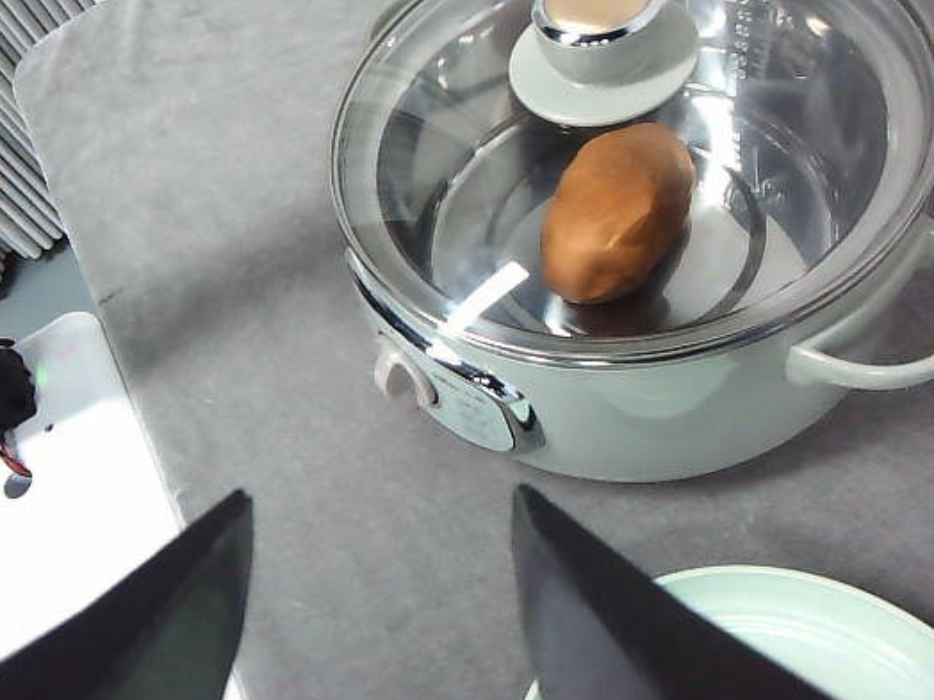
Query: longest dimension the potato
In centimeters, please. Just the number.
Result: 9.0
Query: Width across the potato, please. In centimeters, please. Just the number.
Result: 6.3
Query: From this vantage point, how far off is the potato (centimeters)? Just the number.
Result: 35.1
